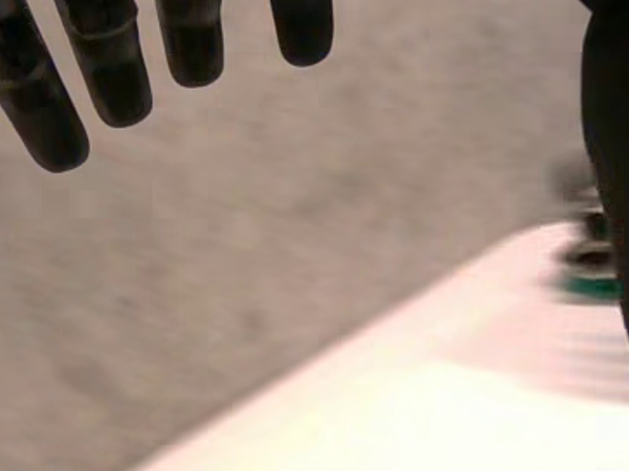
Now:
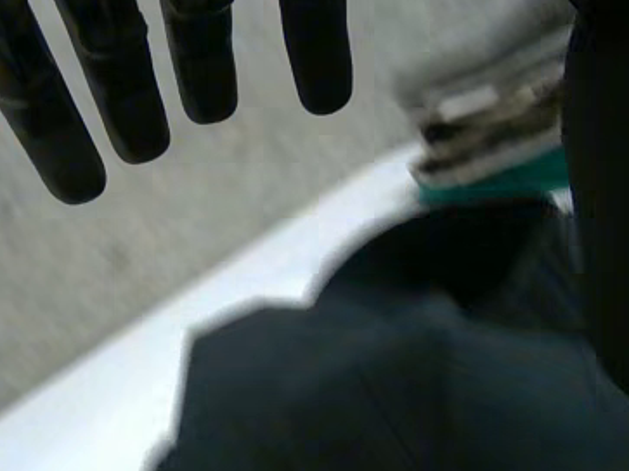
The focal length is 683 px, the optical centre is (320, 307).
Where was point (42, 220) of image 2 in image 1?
[185, 284]
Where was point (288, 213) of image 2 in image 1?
[421, 286]
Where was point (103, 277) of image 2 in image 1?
[238, 343]
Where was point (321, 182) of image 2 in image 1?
[456, 256]
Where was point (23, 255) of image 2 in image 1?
[167, 317]
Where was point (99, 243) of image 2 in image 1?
[238, 308]
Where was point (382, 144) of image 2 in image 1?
[519, 219]
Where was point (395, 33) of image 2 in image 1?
[540, 107]
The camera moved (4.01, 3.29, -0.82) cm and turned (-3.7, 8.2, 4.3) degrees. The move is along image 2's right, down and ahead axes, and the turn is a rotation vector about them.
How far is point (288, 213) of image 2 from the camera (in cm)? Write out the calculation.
Same point in image 1: (421, 286)
Lens distortion: small
Without the rotation = (421, 286) rotated by (3.7, -8.2, -4.3) degrees = (319, 238)
Shift in x = 319 - 288 = 31 px
Pixels from centre = 319 - 320 = -1 px
Depth = (focal length * move right - pixels from centre * move ahead) / shift = (683 * 4.01 - (-1) * (-0.82)) / 31 = (2738.83 - 0.82) / 31 = 2738.01 / 31 = 88.3 cm
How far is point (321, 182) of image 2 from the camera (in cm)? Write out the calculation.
Same point in image 1: (456, 256)
Lens distortion: small
Without the rotation = (456, 256) rotated by (3.7, -8.2, -4.3) degrees = (351, 206)
Shift in x = 351 - 321 = 30 px
Pixels from centre = 351 - 320 = 31 px
Depth = (focal length * move right - pixels from centre * move ahead) / shift = (683 * 4.01 - 31 * (-0.82)) / 30 = (2738.83 - (-25.42)) / 30 = 2764.25 / 30 = 92.1 cm
